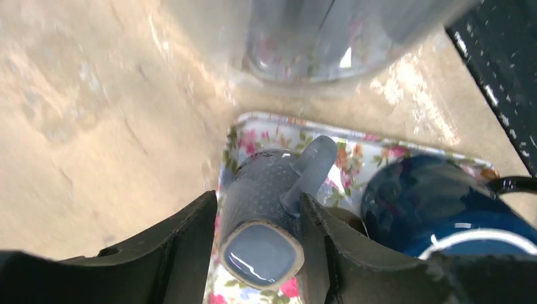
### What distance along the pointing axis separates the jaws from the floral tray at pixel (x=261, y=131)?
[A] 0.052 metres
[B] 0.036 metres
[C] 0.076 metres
C

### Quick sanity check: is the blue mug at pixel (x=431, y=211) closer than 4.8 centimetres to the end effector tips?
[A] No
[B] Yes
A

